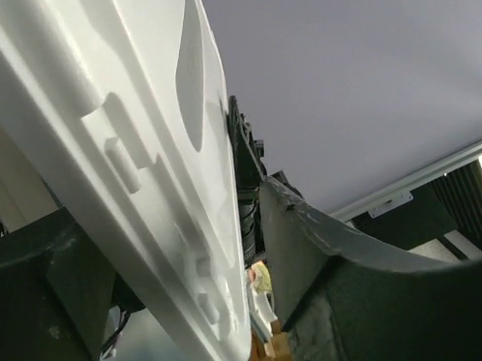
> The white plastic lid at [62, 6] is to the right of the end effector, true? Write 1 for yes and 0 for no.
0
